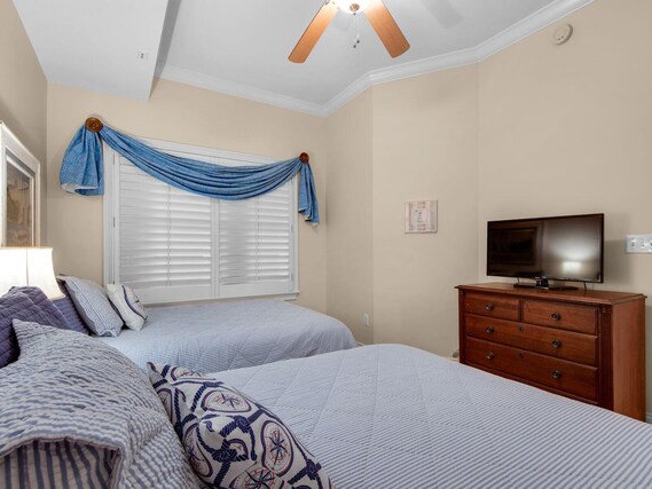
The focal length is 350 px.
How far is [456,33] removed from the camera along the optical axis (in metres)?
2.84

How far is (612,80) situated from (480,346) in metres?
1.98

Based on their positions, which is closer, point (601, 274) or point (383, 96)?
point (601, 274)

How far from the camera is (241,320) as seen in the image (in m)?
2.54

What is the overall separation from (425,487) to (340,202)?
336 cm

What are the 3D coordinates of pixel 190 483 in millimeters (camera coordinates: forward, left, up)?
(630, 246, -435)

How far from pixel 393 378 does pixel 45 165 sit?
3147 mm

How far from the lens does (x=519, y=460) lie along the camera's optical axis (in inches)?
33.9

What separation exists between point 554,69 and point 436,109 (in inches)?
37.2

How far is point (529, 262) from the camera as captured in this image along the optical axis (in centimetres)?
245

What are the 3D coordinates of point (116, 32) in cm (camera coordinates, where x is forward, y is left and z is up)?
(229, 138, 140)

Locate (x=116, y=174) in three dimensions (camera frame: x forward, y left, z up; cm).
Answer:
(311, 188, 63)

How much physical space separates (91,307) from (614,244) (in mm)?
3297

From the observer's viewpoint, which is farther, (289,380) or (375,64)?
(375,64)

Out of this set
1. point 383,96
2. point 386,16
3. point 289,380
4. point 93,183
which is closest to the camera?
point 289,380

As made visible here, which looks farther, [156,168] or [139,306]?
[156,168]

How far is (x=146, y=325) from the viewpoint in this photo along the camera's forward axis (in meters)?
2.37

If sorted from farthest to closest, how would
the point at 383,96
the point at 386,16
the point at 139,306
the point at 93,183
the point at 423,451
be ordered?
1. the point at 383,96
2. the point at 93,183
3. the point at 139,306
4. the point at 386,16
5. the point at 423,451

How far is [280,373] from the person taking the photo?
4.78ft

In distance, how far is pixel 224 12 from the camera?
8.23 feet

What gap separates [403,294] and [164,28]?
302 cm

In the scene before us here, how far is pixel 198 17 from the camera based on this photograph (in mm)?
2567

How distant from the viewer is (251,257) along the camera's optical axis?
3769 millimetres
